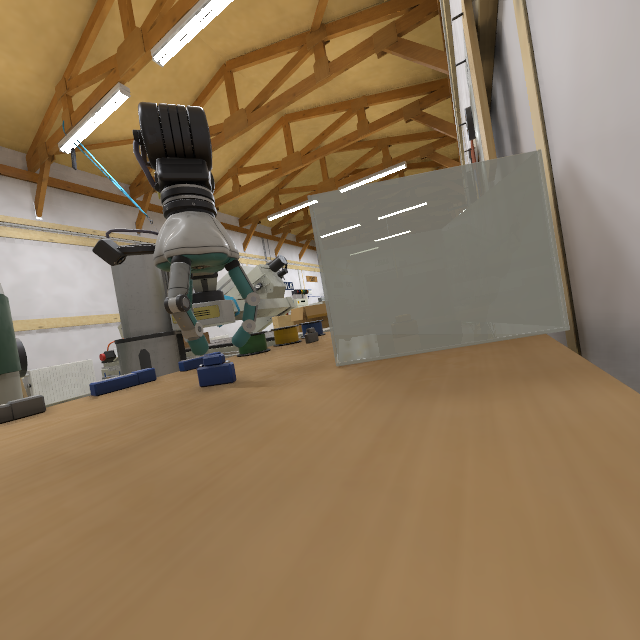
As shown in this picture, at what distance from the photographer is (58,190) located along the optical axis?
14.486ft

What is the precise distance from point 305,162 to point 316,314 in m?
3.88

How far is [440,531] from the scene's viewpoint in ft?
0.25

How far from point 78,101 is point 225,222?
144.82 inches

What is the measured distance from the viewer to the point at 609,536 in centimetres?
6.7

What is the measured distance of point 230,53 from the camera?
392.0cm

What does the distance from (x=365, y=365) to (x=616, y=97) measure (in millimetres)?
275

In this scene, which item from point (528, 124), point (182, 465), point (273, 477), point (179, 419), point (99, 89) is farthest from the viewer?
point (99, 89)

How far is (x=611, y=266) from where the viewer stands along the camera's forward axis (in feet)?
0.78

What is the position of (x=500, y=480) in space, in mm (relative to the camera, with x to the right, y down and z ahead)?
(57, 51, 92)

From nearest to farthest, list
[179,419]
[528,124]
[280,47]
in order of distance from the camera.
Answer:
[179,419], [528,124], [280,47]

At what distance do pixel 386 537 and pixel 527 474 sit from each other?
0.170 feet

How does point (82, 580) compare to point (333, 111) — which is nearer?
point (82, 580)

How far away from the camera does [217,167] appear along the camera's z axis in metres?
5.85

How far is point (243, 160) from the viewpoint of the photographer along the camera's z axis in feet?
19.02

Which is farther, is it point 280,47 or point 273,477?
point 280,47

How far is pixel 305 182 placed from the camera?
24.812 ft

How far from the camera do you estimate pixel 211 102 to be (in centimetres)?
454.2

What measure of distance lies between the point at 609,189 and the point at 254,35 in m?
4.91

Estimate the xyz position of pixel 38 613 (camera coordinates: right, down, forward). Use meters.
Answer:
(-0.070, 0.073, 0.072)

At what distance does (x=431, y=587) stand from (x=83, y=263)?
5930 mm

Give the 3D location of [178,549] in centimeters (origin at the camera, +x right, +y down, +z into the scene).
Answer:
(-4.2, 6.8, 8.6)

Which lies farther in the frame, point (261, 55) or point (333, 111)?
point (333, 111)
